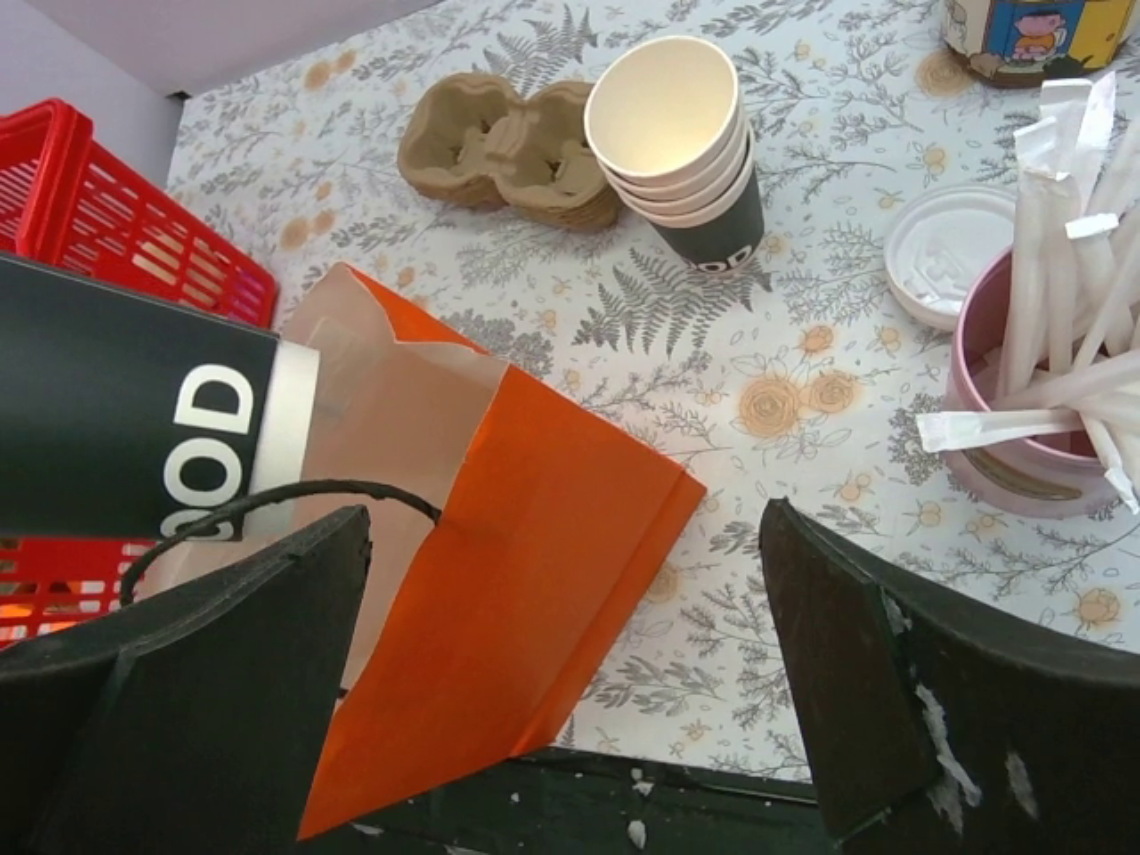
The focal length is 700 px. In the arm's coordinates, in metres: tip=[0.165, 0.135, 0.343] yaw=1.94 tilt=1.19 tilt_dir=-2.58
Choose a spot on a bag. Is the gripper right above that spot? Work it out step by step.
Bag: pixel (519, 588)
Spot straight below the gripper: (797, 597)
Gap right in the picture: about -0.104 m
Gap up in the picture: about -0.002 m
Picture right, in the arm's axes = (cos(yaw), sin(yaw)) = (cos(1.94), sin(1.94)) = (-0.361, 0.933)
Picture up, in the arm's axes = (-sin(yaw), cos(yaw)) = (-0.933, -0.361)
Move = gap right * picture right + gap up * picture up = -0.104 * (-0.361, 0.933) + (-0.002) * (-0.933, -0.361) = (0.039, -0.096) m
Target = tip + move = (0.165, 0.135) + (0.039, -0.096) = (0.204, 0.039) m
Distance to move = sqrt(0.039^2 + (-0.096)^2) = 0.104 m
Lined up (within 0.02 m)? 0.104 >= 0.02, so no
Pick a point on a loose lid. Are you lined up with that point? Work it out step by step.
Loose lid: pixel (953, 241)
Spot straight below the gripper: (797, 597)
Gap right in the picture: about 0.115 m
Gap up in the picture: about 0.213 m
Picture right, in the arm's axes = (cos(yaw), sin(yaw)) = (cos(1.94), sin(1.94)) = (-0.361, 0.933)
Picture up, in the arm's axes = (-sin(yaw), cos(yaw)) = (-0.933, -0.361)
Move = gap right * picture right + gap up * picture up = 0.115 * (-0.361, 0.933) + 0.213 * (-0.933, -0.361) = (-0.240, 0.030) m
Target = tip + move = (0.165, 0.135) + (-0.240, 0.030) = (-0.075, 0.165) m
Distance to move = sqrt((-0.240)^2 + 0.030^2) = 0.242 m
Lined up (within 0.02 m)? 0.242 >= 0.02, so no
